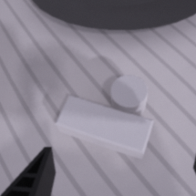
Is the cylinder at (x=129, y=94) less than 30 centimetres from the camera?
Yep

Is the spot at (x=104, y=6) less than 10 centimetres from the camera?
Nope

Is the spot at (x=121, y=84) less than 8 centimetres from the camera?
Nope

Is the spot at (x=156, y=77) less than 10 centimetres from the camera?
Nope

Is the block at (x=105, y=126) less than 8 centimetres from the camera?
Nope

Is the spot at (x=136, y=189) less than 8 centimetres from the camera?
Nope

